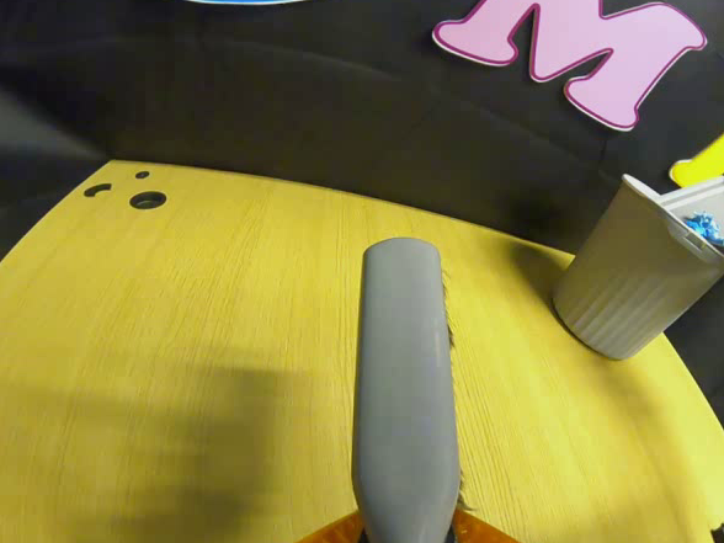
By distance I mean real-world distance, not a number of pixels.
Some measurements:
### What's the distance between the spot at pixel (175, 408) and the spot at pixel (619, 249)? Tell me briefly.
approx 52.5 cm

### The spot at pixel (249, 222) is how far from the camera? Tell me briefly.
Close to 50.4 cm.

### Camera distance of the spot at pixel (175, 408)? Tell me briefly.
Depth: 26.0 cm.

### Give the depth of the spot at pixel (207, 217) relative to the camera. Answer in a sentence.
Its depth is about 48.8 cm.

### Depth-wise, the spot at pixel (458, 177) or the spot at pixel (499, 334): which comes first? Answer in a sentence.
The nearer one is the spot at pixel (499, 334).

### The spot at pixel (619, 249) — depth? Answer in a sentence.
I'd say 42.8 cm.

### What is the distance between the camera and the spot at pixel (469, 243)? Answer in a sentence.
I'd estimate 63.7 cm.

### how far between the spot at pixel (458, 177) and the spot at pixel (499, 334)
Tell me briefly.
Looks like 30.6 cm.

